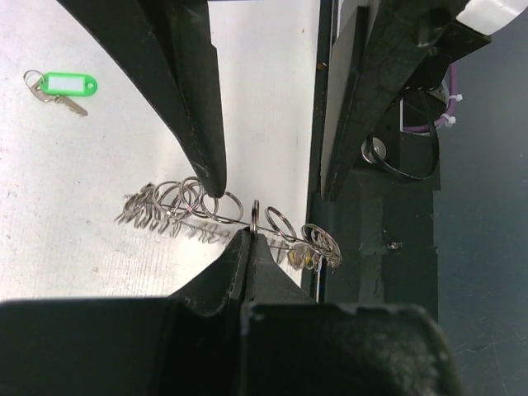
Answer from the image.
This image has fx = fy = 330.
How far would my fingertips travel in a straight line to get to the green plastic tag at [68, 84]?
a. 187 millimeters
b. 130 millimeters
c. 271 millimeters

c

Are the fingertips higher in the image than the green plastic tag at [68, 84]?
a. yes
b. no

b

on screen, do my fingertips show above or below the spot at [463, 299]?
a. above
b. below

a

